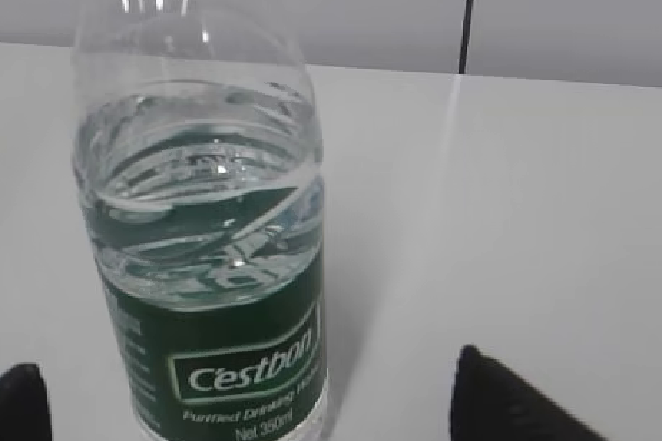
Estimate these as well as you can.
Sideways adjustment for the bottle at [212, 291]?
Left by 0.8 cm.

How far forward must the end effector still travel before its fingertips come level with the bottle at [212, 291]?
4.4 cm.

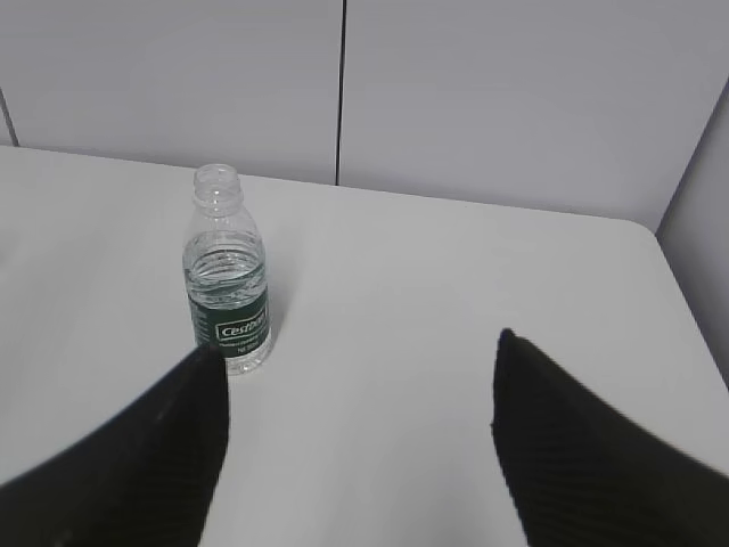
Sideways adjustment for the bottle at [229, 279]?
Left by 9.1 cm.

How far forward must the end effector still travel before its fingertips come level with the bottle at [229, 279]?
26.1 cm.

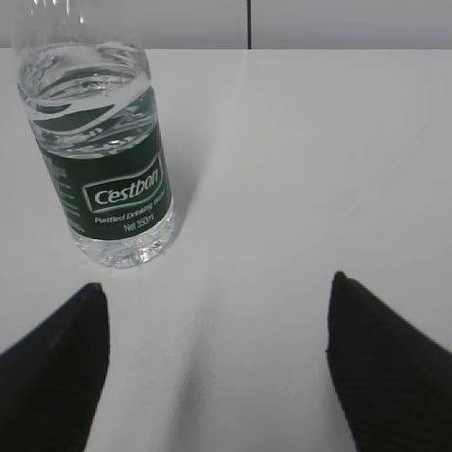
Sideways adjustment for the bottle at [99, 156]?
Left by 5.2 cm.

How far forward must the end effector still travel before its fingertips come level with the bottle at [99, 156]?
10.5 cm.

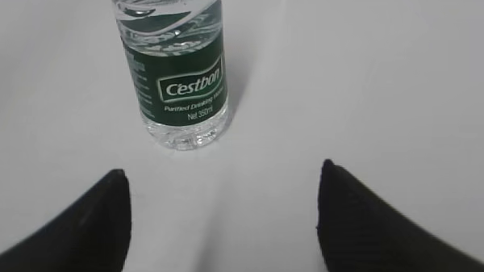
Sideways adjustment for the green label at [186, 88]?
Left by 1.9 cm.

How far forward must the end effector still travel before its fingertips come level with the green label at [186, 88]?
11.4 cm.

